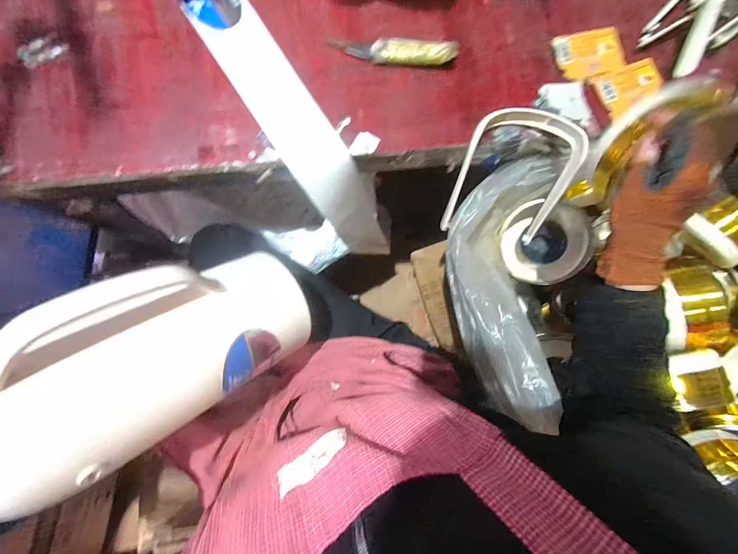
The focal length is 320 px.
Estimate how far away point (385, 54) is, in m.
0.396
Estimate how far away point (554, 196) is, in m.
0.432
